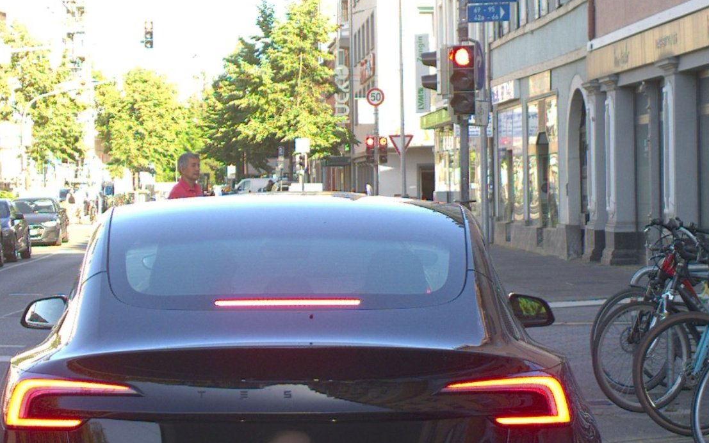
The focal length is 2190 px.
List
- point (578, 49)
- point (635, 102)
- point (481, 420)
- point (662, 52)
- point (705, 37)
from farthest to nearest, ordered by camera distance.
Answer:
1. point (578, 49)
2. point (635, 102)
3. point (662, 52)
4. point (705, 37)
5. point (481, 420)

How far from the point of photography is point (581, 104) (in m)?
43.7

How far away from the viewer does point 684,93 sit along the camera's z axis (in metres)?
32.7

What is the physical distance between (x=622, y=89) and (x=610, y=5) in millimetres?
1770

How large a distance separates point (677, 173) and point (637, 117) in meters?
2.41

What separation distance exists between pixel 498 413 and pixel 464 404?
0.09 meters

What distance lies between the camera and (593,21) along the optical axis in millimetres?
42053

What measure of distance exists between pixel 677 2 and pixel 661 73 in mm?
1659

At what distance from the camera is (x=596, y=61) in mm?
41725

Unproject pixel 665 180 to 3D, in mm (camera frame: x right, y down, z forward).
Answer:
(5260, -697, 37374)

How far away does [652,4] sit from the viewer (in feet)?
118

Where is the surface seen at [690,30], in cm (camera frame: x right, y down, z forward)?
(495, -280, 3247)

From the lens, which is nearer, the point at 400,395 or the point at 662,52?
the point at 400,395

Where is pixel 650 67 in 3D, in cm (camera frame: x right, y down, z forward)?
(479, -248, 3571)

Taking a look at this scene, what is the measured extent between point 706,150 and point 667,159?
5.00 m

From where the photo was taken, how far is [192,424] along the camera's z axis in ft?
19.0

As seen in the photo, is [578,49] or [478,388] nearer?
[478,388]

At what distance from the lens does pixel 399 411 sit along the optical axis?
5.67 metres

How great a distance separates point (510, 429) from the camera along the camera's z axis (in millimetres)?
5664

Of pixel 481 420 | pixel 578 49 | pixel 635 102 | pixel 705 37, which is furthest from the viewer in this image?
pixel 578 49

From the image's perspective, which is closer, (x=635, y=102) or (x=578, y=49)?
(x=635, y=102)

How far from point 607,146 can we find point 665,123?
2.12 meters

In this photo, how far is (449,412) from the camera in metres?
5.74
